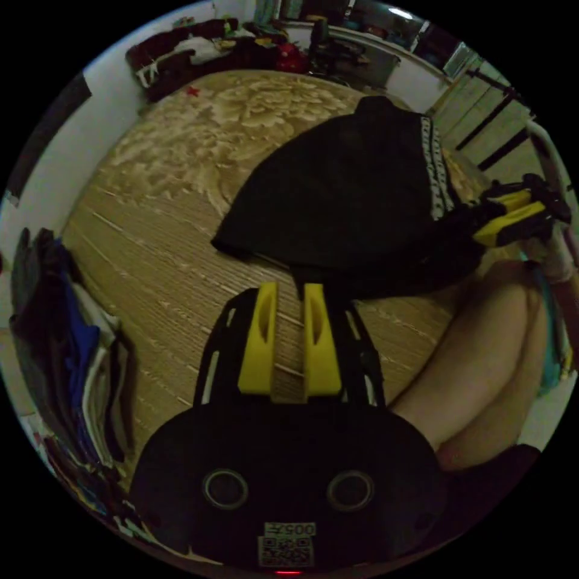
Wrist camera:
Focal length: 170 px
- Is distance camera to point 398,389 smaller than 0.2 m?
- no
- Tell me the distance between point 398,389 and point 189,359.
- The distance is about 427 mm.
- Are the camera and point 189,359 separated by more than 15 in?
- no
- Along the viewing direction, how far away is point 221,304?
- I'd say 279 mm.
